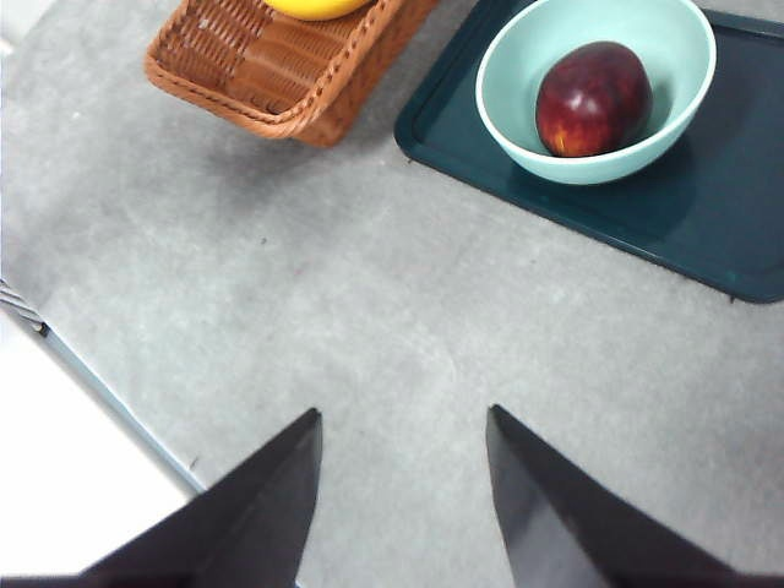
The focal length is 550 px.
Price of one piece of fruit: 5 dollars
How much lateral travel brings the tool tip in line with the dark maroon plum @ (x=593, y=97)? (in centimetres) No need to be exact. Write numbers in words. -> right ten centimetres
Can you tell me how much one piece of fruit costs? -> One piece of fruit costs 5 dollars.
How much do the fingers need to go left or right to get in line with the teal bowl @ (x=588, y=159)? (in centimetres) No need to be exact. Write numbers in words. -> right nine centimetres
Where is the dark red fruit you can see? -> The dark red fruit is in the pale teal bowl.
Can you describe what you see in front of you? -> I see a grey surface with a dark tray holding a pale teal bowl with a dark red fruit in it, and a brown woven basket with something yellow inside.
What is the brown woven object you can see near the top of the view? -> It is a wicker-style basket.
